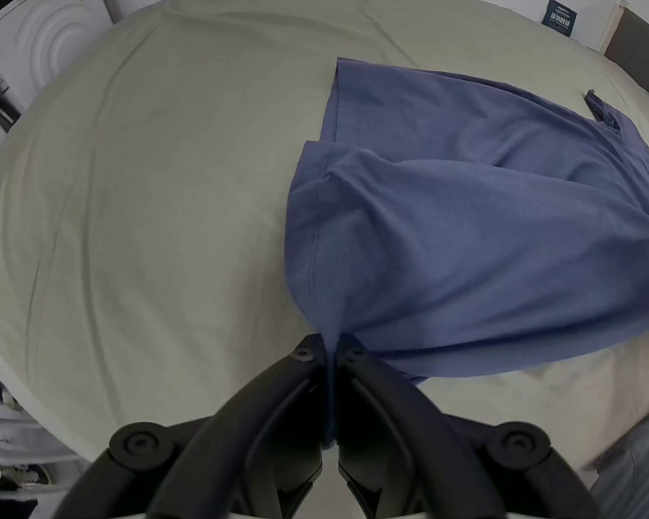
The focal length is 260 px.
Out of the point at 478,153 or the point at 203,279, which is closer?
the point at 203,279

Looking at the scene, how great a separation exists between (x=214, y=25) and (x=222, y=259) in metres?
0.439

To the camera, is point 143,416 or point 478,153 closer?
point 143,416

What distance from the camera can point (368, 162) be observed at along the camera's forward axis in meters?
0.182

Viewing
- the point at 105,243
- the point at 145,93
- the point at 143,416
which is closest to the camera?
the point at 143,416

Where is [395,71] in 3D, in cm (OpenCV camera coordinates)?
(7.4, -19.1, 21.6)

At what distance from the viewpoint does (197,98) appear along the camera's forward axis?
0.732 feet

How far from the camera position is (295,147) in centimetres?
19.4

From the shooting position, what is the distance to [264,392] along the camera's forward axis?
0.236ft

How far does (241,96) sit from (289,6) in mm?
325

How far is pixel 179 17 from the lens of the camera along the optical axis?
35.0 centimetres

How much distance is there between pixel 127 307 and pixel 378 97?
0.900 feet

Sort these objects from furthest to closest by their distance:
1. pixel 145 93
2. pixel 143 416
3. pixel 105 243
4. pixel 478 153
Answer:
pixel 145 93 > pixel 478 153 > pixel 105 243 > pixel 143 416

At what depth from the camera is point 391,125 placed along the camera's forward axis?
7.94 inches

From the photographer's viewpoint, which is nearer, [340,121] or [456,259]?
[456,259]

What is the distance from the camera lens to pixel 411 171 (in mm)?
175

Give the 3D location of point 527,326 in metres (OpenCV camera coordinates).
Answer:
(0.130, 0.048, 0.135)

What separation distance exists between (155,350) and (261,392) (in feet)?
0.381

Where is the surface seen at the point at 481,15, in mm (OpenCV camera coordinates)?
(393, -581, 369)

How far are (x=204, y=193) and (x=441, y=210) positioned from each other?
0.173 meters

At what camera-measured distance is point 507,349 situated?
0.133 meters

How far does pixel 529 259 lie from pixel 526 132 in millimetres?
149

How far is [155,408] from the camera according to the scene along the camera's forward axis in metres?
0.130
